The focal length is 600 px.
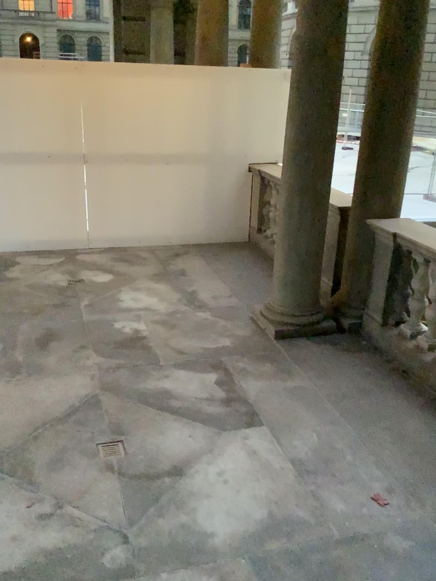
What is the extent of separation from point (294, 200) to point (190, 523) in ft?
8.85

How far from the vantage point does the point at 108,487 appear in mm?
3159

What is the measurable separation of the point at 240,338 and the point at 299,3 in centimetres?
256

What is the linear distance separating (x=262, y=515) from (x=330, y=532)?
0.34 metres

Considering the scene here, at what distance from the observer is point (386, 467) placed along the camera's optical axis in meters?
3.39

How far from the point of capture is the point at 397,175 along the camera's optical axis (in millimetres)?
4849

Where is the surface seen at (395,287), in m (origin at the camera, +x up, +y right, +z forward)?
(0.02, 1.44, 4.82)

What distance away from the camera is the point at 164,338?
4.87 metres

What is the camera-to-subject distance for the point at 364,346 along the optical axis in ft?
16.1

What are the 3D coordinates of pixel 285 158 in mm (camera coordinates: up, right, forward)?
(1032, 529, 4669)

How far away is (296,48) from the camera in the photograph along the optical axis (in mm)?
4384

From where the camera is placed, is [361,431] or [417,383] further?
[417,383]

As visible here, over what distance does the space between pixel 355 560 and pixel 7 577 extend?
5.11ft

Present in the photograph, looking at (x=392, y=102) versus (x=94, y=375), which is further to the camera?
(x=392, y=102)

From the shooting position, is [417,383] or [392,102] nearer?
[417,383]

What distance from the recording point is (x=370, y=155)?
4.95m

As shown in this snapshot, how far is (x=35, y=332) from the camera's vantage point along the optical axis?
4.88m

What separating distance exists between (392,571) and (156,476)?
4.26ft

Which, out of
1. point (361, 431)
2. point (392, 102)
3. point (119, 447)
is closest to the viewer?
point (119, 447)

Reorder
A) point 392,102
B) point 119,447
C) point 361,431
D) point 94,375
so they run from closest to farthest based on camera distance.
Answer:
point 119,447 < point 361,431 < point 94,375 < point 392,102

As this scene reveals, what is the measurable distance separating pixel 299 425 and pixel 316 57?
2628 mm

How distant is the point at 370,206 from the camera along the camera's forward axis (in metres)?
4.98

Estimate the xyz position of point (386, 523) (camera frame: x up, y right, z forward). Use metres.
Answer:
(-1.17, 0.84, 2.97)
